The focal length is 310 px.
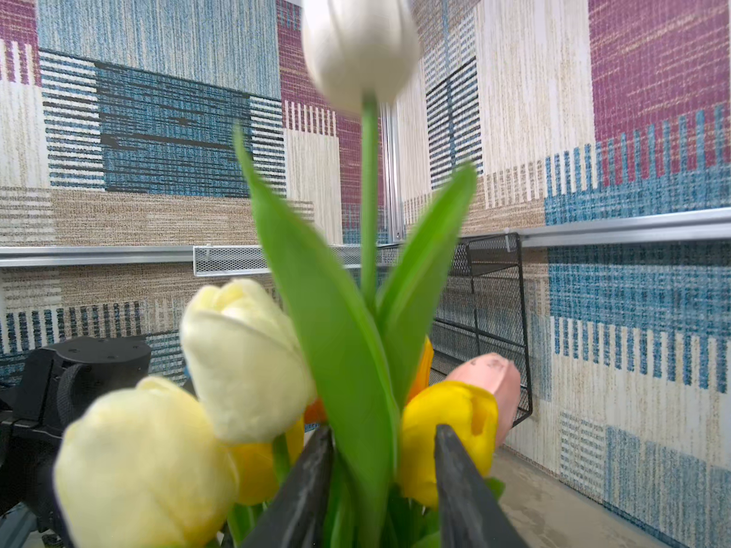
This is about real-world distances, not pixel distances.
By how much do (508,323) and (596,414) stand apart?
188 mm

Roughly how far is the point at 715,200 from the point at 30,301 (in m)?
0.991

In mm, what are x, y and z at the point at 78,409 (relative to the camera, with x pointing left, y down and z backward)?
(197, 88, -227)

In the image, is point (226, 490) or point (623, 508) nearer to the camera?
point (226, 490)

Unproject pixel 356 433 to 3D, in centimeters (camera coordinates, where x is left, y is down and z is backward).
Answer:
(0.2, 4.2, -8.7)

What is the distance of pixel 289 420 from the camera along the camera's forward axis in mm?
90

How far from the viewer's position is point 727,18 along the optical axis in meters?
0.303

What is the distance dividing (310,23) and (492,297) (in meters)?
0.603

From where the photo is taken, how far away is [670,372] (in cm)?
38.1

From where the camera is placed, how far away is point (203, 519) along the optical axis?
8.7 cm

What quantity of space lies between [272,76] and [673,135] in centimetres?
74.1

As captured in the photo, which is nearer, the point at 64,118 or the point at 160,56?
the point at 64,118

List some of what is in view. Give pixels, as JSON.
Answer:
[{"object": "white tulip stem", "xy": [367, 199]}]

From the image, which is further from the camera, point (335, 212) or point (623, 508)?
point (335, 212)

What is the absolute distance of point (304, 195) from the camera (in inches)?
30.04

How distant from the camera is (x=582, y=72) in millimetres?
428

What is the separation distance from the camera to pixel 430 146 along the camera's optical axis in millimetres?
730

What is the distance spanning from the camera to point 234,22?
67.5cm
